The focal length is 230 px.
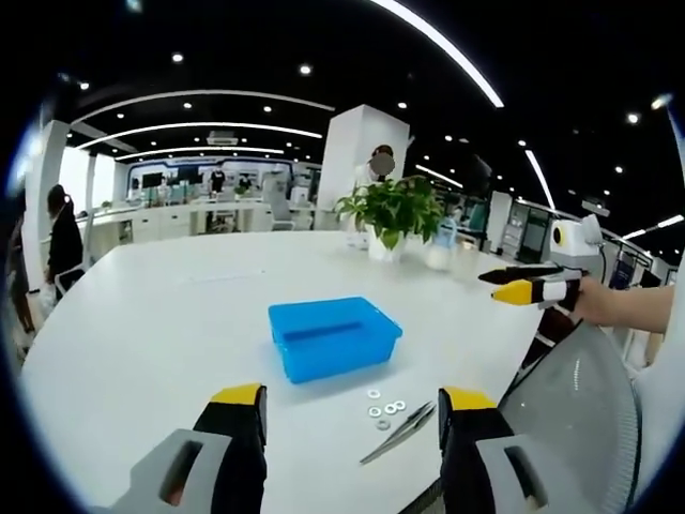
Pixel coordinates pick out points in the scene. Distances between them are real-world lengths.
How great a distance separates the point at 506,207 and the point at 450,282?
16.526 feet

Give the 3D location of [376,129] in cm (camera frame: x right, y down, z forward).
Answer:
(30.8, -211.8, 267.7)

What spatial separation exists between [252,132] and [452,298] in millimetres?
5279

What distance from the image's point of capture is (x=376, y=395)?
257mm

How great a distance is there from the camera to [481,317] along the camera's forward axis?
50.5 centimetres

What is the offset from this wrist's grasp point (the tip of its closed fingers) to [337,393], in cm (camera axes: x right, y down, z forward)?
(-2.4, 8.3, 13.7)

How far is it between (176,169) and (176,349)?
5506 millimetres

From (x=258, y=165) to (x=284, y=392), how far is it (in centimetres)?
545.1

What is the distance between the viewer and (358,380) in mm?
278

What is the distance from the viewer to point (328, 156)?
3.224m

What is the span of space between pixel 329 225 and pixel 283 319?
9.558ft

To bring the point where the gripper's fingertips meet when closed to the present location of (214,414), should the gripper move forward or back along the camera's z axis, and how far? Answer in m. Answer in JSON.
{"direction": "back", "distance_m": 0.049}

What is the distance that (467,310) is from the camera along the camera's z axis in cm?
53.8

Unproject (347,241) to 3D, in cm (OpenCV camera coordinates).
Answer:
(-3.5, -18.3, 110.0)

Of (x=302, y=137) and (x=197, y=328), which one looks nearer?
(x=197, y=328)

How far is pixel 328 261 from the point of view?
0.745 meters

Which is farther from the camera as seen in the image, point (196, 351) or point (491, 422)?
point (196, 351)

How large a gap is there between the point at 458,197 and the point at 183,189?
19.560 ft

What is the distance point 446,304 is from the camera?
553mm

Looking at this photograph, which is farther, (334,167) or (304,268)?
(334,167)

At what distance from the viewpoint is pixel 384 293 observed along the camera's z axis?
22.29 inches

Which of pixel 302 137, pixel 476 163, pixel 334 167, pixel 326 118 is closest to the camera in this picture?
pixel 476 163

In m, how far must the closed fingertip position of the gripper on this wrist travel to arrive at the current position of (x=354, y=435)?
0.135

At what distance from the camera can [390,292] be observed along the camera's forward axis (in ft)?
1.893

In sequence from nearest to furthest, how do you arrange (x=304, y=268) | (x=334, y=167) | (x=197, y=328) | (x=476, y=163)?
(x=197, y=328), (x=304, y=268), (x=476, y=163), (x=334, y=167)

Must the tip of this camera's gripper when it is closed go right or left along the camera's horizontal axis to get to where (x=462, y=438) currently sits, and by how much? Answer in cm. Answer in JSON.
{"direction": "right", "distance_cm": 3.5}

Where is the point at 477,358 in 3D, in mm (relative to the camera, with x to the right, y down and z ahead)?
(222, 143, 345)
